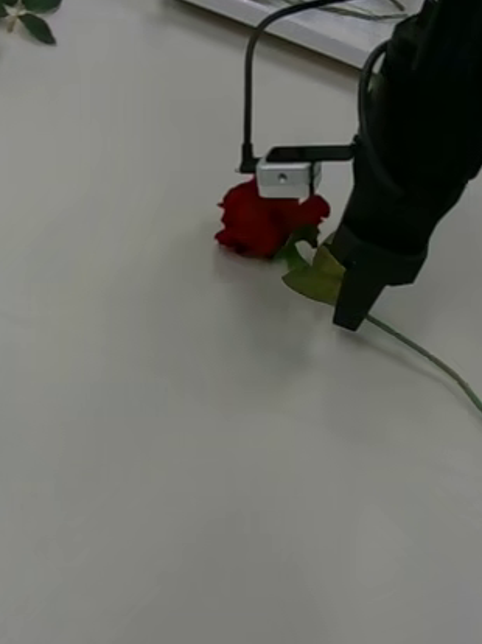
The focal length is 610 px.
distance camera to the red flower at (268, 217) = 497 millimeters
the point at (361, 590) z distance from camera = 380 millimeters
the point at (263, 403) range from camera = 448 millimeters
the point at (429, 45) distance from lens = 347 millimeters
